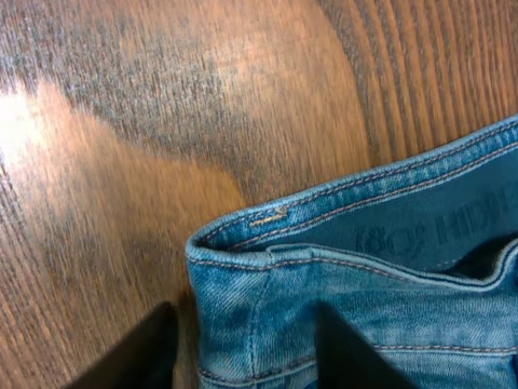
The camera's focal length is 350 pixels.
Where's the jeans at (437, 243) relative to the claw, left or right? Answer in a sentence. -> The lateral correction needed for the jeans is to the right.
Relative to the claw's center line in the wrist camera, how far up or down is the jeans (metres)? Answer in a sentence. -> The up/down offset of the jeans from the tool axis, in the tool frame, is 0.006 meters up.
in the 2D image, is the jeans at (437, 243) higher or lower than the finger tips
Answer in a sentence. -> In the 2D image, the jeans at (437, 243) appears higher than the finger tips.
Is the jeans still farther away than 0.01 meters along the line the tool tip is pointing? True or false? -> True
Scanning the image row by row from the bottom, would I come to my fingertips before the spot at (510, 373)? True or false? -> False.
